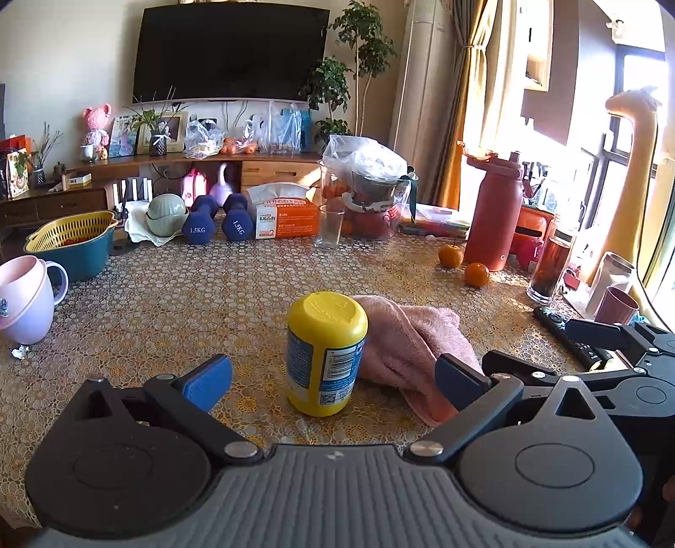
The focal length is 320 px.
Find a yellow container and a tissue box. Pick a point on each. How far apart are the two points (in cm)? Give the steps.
Yellow container: at (326, 352), depth ~ 22.7 cm
Tissue box: at (285, 213), depth ~ 61.3 cm
Difference across the image ~ 20.7 cm
Depth difference = 61.3 - 22.7 = 38.6 cm
Total distance = sqrt(difference across the image**2 + depth difference**2) = sqrt(20.7**2 + 38.6**2) = 43.8 cm
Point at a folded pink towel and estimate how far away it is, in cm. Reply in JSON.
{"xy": [411, 344], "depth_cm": 27.2}
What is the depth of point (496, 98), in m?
1.389
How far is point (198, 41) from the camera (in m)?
1.345
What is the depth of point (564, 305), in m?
0.540
